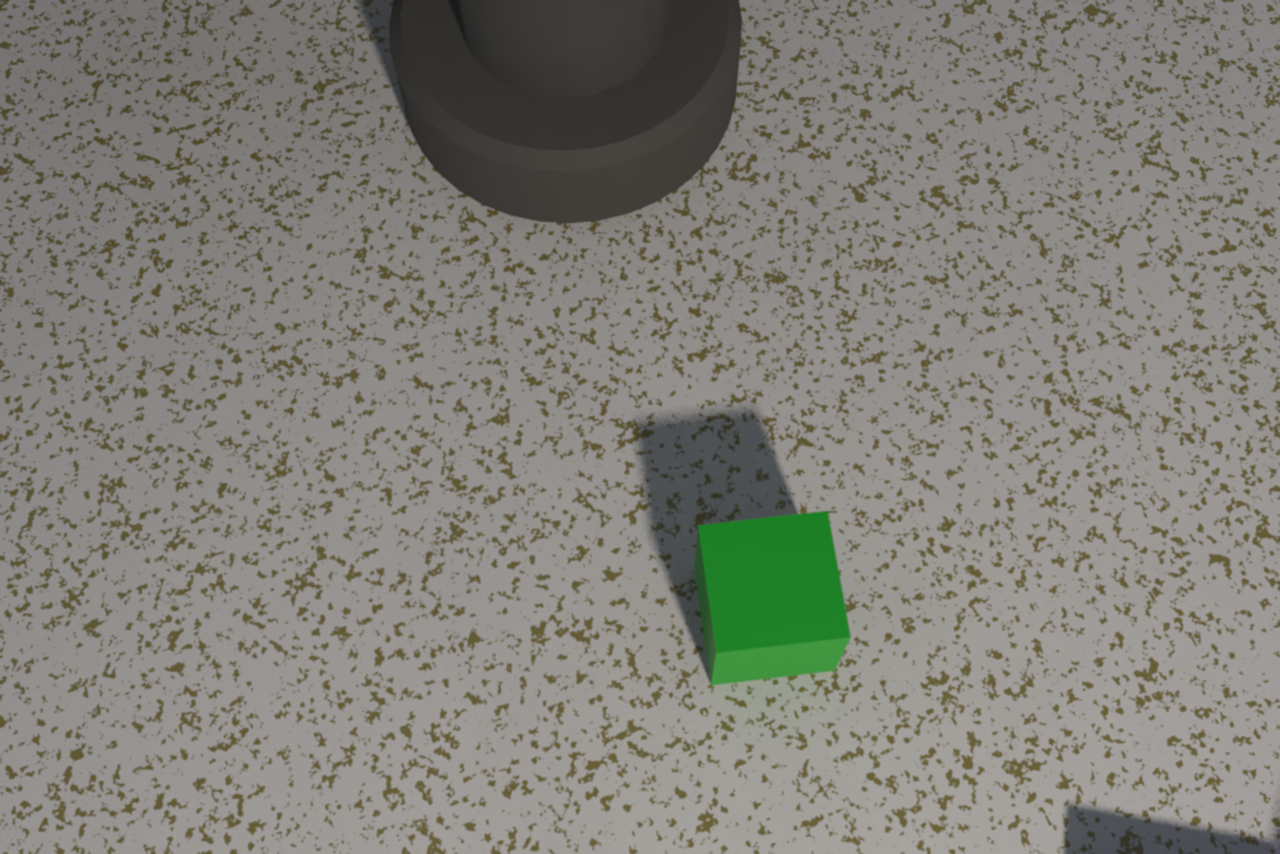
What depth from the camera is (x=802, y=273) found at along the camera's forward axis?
1.376 ft

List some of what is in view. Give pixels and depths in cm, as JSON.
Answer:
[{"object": "cube", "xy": [770, 597], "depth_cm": 34.7}]

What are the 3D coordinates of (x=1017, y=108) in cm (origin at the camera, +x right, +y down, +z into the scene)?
(11.6, -9.8, 44.2)

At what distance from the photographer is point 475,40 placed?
1.308ft

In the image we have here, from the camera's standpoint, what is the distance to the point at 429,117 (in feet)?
1.325

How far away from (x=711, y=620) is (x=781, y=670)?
1.23 inches

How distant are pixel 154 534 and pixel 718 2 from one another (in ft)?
0.711

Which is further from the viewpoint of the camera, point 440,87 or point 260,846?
point 440,87

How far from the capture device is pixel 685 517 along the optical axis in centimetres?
38.9

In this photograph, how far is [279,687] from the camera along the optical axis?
0.371 m

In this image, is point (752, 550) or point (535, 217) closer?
point (752, 550)

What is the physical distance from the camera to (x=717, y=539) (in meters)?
0.353

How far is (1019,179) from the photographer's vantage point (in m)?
0.432

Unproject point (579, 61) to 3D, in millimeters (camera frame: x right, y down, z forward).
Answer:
(-16, -98, 388)

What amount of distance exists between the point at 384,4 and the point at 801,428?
0.636 ft

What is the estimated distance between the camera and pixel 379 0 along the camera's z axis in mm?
460

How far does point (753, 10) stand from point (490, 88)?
102mm

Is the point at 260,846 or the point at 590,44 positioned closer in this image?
the point at 260,846
